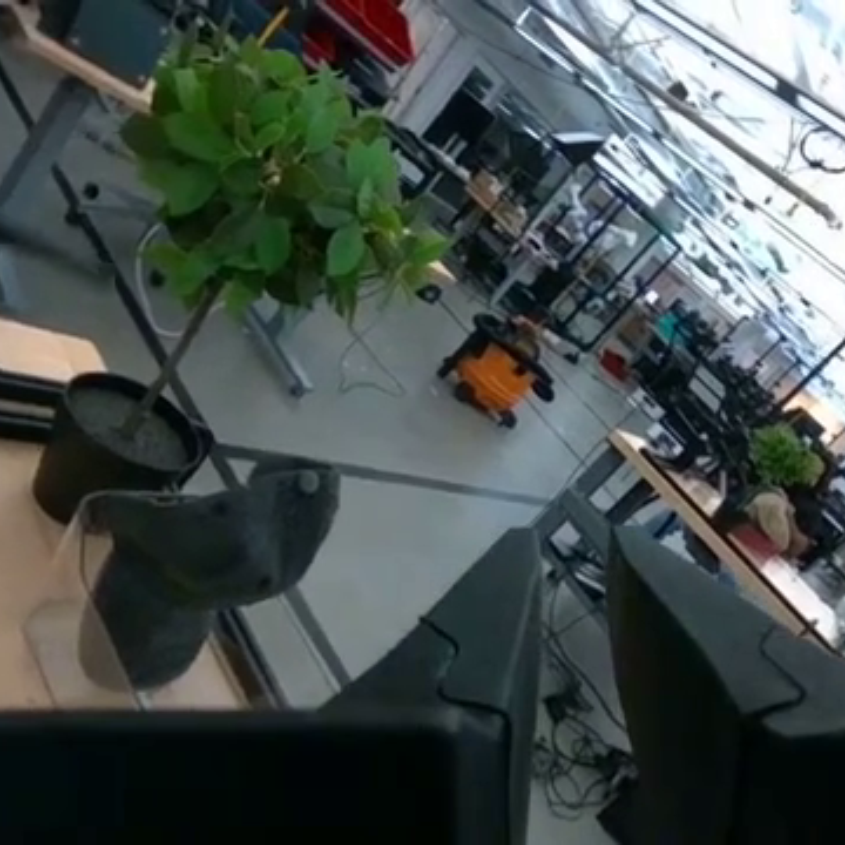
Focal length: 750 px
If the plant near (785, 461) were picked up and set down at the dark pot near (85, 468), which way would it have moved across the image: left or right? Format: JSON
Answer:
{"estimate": "left"}
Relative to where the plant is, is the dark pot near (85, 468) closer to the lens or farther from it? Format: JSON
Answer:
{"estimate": "closer"}
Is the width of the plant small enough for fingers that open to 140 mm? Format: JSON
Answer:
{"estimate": false}
